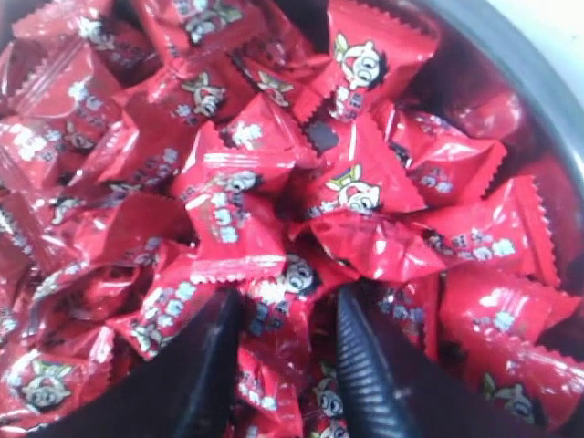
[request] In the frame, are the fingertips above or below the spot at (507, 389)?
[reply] Above.
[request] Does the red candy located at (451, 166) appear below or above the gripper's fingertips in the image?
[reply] Above.
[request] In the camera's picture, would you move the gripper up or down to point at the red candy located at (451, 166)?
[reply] Up.
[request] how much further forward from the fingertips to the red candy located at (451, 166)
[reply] 0.6 inches.
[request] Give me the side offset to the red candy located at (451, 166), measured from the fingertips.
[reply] Right: 1.7 inches.
